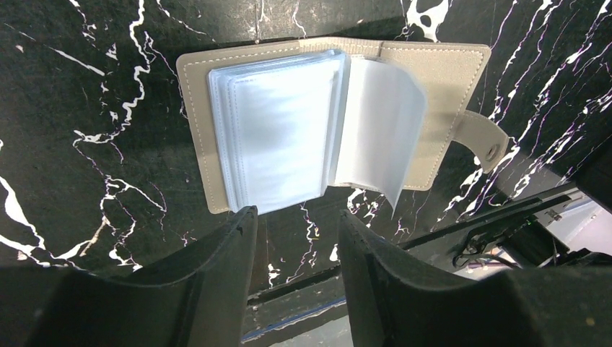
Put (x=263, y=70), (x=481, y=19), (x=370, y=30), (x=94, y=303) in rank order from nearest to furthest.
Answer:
(x=94, y=303) < (x=263, y=70) < (x=370, y=30) < (x=481, y=19)

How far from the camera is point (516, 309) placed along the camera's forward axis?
32mm

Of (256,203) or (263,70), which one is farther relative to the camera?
(256,203)

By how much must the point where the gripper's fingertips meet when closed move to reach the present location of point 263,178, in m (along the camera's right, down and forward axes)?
(-0.019, -0.017, 0.031)

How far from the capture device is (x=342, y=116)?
17.8cm

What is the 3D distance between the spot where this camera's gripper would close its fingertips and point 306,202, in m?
0.091

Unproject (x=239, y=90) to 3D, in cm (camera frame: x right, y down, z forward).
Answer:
(-2.7, -3.8, 14.0)

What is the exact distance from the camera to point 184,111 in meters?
0.155

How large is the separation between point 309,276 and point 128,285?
299 mm

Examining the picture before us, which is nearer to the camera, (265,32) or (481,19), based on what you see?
(265,32)

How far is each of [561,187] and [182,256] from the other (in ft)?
1.753

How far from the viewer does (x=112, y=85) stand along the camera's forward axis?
0.440 feet

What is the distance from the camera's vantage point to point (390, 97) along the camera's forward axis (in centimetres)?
17.4

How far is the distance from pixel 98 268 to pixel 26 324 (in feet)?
0.683

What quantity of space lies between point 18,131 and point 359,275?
152 millimetres

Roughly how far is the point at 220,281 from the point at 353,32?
0.138 meters

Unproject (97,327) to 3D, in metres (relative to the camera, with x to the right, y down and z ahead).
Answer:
(-0.025, 0.019, 0.038)

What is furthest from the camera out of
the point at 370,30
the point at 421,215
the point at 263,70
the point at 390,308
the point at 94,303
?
the point at 421,215

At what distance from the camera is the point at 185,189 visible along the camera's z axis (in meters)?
0.187

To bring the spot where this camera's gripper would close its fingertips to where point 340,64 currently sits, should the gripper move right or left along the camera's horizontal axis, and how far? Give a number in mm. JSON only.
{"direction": "right", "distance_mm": 22}

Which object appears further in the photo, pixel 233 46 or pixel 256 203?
pixel 256 203

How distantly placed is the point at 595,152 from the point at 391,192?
0.381m

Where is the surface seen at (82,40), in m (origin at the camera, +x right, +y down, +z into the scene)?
(-0.085, -0.053, 0.120)

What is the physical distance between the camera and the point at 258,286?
298mm

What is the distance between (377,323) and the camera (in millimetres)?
72

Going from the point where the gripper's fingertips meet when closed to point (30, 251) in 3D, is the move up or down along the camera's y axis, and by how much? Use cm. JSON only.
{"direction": "down", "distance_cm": 2.4}

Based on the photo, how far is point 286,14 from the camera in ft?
0.467
